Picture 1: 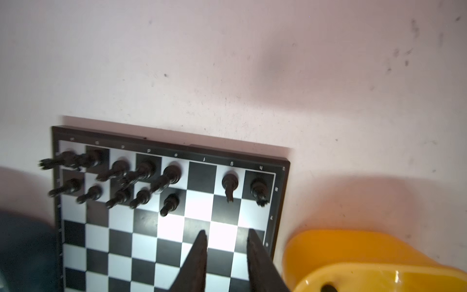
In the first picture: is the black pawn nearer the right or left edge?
Left.
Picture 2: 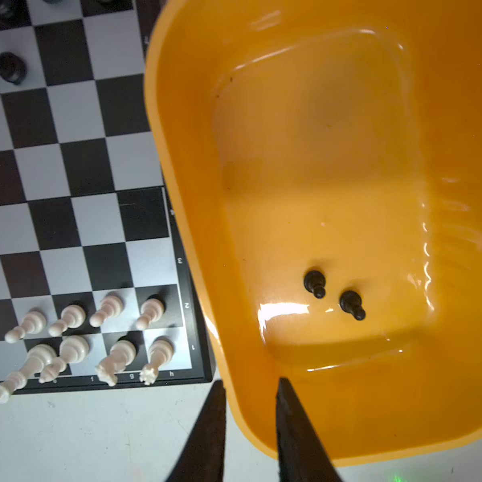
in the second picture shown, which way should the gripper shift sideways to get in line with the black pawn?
Right.
